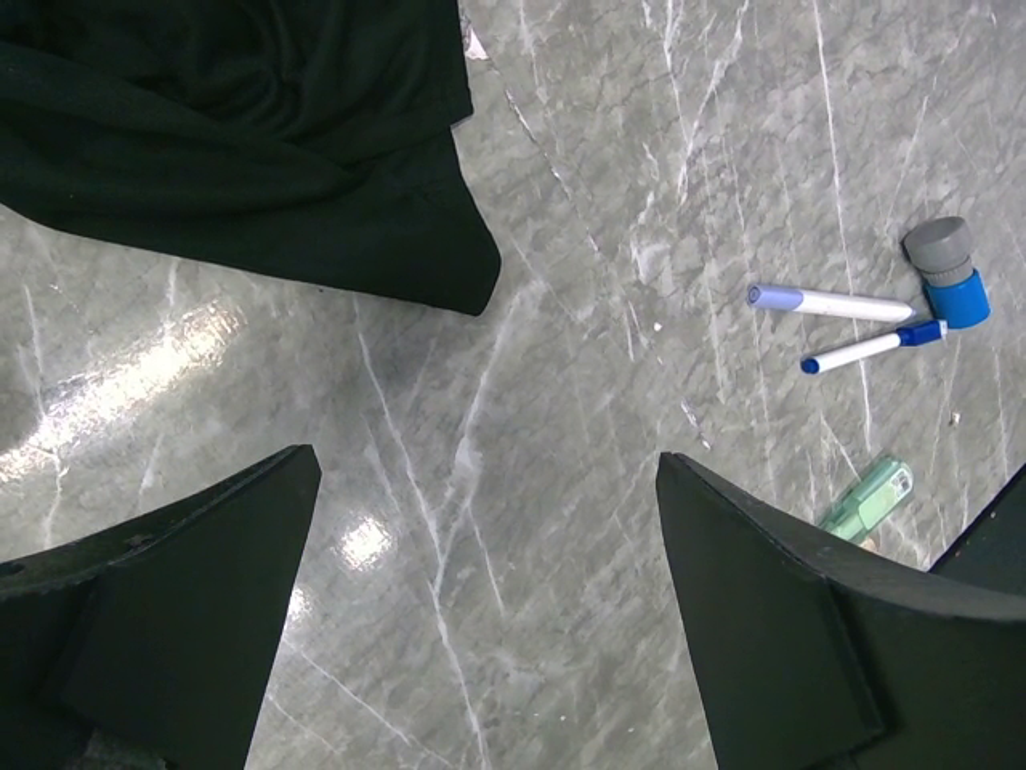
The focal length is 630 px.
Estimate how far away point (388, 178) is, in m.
0.265
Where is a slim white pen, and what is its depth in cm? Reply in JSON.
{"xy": [771, 297], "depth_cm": 34.3}
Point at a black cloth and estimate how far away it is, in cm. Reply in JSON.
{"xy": [268, 137], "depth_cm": 22.2}
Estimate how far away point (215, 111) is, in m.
0.222
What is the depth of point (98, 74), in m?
0.194
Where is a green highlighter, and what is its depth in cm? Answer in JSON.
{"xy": [885, 488], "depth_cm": 37.9}
